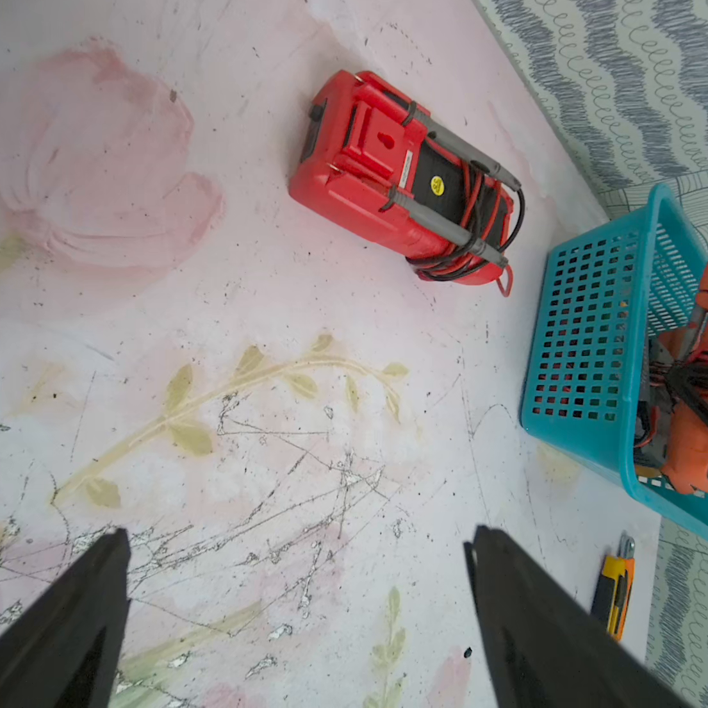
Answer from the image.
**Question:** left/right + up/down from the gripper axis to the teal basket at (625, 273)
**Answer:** right: 29.0 cm, down: 5.8 cm

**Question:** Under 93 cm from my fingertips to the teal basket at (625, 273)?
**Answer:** yes

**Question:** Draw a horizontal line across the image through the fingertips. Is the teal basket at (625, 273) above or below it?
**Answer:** above

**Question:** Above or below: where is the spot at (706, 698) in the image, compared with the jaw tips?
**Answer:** below

